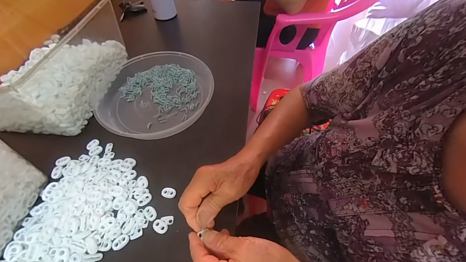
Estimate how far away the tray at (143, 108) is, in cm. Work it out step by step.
Endpoints: (103, 97), (212, 96)
Real span ≈ 23.1 cm
Span in the image = √((212 − 103)² + (97 − 96)²) = 109 px
Focal length ≈ 200 px
Distance from the camera = focal length × real span ÷ span in the image = 200 × 23.1 ÷ 109 = 42.4 cm
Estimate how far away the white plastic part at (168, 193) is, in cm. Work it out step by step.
Endpoints: (161, 192), (176, 192)
Real span ≈ 2.4 cm
Span in the image = 176 − 161 = 15 px
Distance from the camera = focal length × real span ÷ span in the image = 200 × 2.4 ÷ 15 = 32.0 cm
